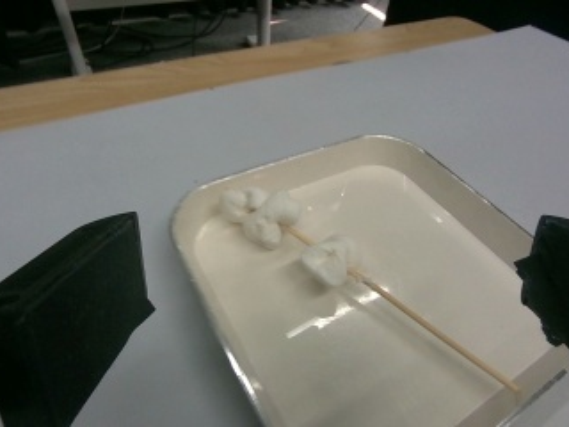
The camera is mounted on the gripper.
I'd like the distance from the camera to the skewer near (x=416, y=315). Answer in a sentence. Answer: It's about 16.9 centimeters away.
Depth-wise, the white tray near (x=214, y=267) or pixel (x=141, y=196): which comes first? Answer in a sentence. Answer: It looks like the white tray near (x=214, y=267) is nearer.
Who's closer to the camera, pixel (x=479, y=338) or pixel (x=333, y=100)? Tell me briefly. Answer: pixel (x=479, y=338)
